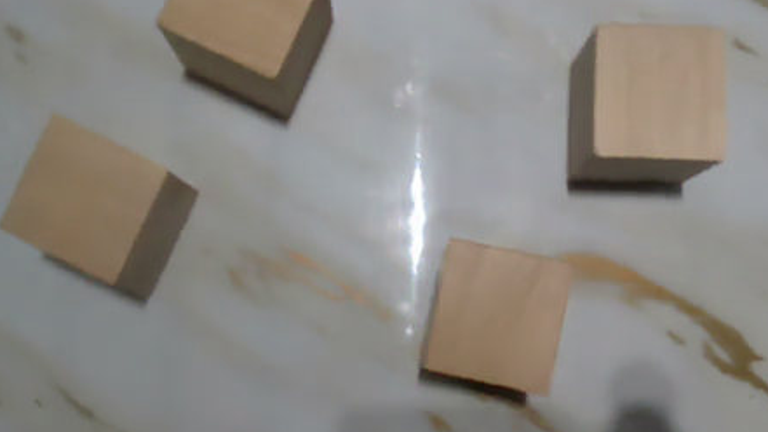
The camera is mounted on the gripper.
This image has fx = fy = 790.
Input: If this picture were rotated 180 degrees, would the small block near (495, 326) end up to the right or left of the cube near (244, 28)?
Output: left
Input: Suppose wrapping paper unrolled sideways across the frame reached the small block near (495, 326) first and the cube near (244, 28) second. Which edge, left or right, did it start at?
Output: right
